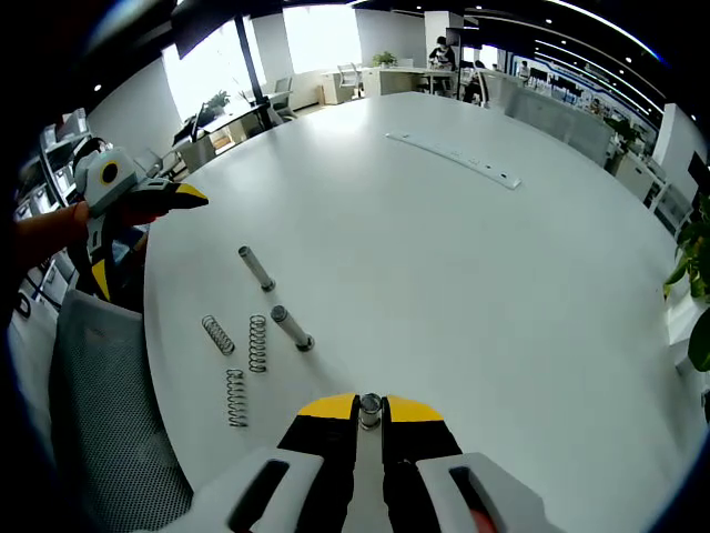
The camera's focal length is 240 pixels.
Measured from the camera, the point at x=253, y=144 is 21.4 in away.
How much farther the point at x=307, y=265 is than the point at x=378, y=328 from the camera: 1.9 in.
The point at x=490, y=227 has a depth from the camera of 10.2 in.
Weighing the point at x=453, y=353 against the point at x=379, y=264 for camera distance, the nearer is the point at x=453, y=353.
